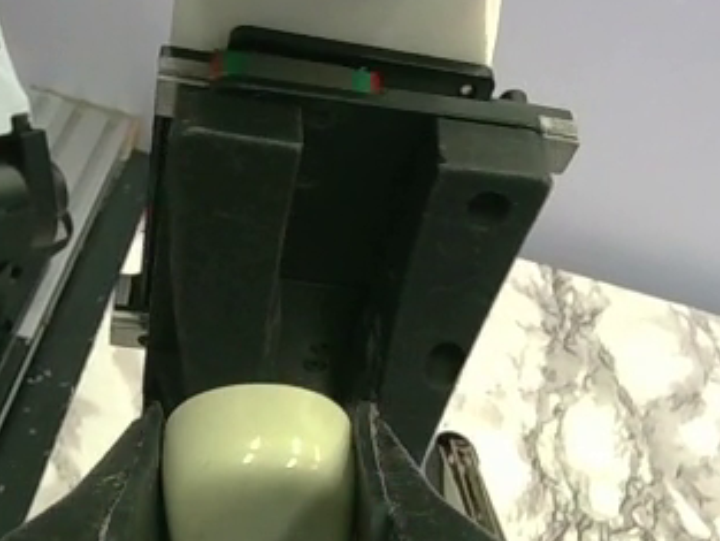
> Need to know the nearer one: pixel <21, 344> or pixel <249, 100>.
pixel <249, 100>
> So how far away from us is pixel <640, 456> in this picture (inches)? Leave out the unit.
25.5
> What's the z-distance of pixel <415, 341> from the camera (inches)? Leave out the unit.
6.8
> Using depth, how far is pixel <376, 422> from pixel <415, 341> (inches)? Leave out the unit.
1.3
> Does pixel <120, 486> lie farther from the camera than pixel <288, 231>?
No
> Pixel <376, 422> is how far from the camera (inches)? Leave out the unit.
5.6
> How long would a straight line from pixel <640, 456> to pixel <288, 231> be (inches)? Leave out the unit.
21.2
